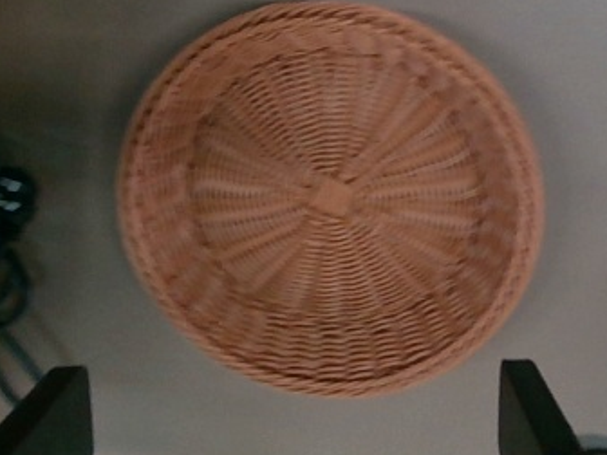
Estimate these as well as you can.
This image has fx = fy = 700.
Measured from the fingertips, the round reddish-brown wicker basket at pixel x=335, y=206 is thirty-seven centimetres away.
